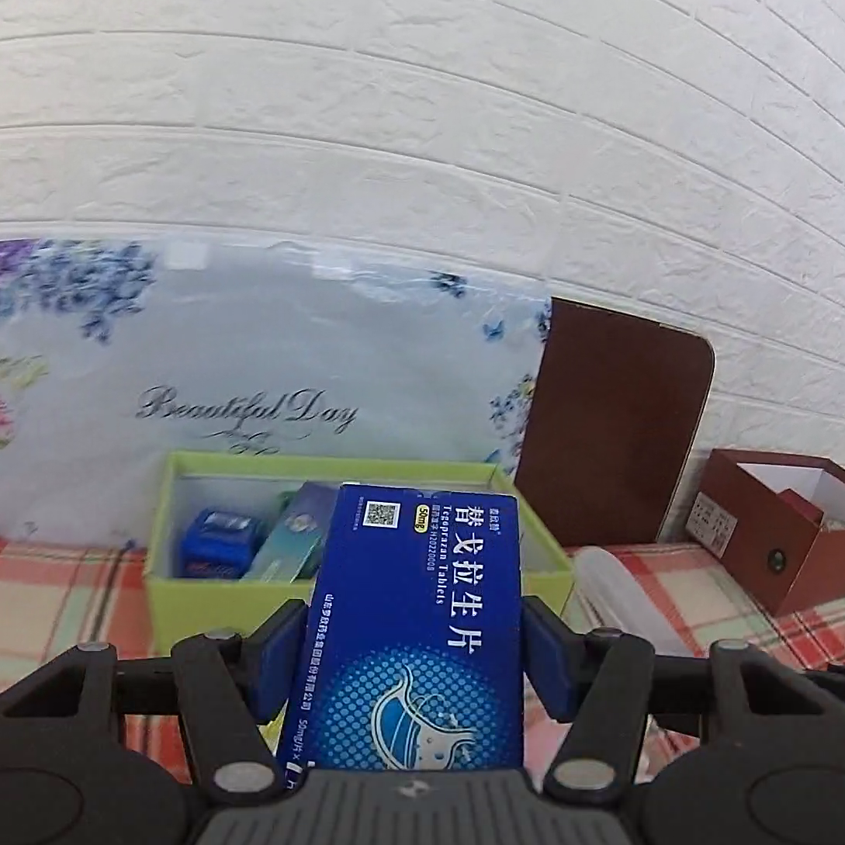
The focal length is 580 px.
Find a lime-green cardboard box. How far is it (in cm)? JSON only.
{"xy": [246, 484], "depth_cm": 45.3}
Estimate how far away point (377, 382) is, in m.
0.452
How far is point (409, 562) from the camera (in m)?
0.144
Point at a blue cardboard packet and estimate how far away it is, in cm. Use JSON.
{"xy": [410, 673], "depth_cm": 12.0}
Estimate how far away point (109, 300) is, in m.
0.365
